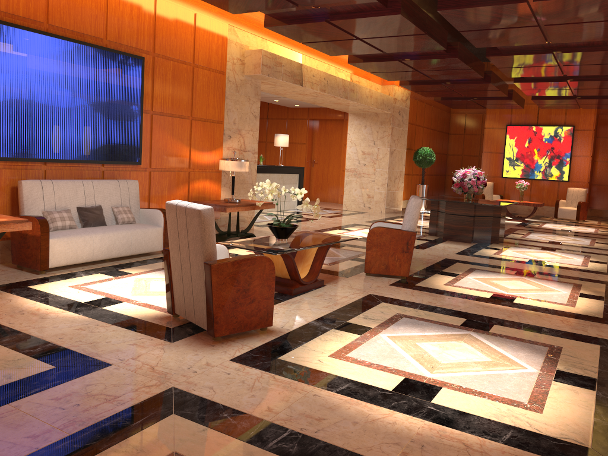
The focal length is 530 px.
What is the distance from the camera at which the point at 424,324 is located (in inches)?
175

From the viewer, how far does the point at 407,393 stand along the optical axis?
3.07 m

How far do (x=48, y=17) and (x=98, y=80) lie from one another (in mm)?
878

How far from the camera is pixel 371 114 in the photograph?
14.6 meters

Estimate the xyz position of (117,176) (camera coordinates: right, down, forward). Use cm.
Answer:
(-247, -41, 696)

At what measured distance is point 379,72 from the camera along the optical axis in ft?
37.0

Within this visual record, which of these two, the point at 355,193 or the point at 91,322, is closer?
the point at 91,322

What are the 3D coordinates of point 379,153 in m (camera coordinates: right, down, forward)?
(2.09, -1.47, 14.50)

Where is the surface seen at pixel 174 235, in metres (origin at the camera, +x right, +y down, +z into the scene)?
(-0.98, 0.21, 3.97)

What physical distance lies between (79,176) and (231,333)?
3733mm

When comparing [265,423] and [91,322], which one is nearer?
[265,423]

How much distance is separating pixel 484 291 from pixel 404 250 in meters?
0.98

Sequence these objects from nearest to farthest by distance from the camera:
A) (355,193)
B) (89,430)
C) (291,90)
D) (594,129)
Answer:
(89,430) → (291,90) → (355,193) → (594,129)

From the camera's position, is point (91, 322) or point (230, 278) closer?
point (230, 278)

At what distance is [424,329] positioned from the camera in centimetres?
430

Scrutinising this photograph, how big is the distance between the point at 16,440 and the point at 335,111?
15.0m

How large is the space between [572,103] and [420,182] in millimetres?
5285

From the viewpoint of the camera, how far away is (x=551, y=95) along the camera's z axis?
13120 millimetres

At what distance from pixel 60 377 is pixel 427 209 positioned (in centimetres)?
1457

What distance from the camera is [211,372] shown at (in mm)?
3207

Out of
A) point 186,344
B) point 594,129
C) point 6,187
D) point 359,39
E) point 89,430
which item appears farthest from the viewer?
point 594,129

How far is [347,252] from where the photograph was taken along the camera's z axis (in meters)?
7.84

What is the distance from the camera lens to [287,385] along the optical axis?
10.1 ft
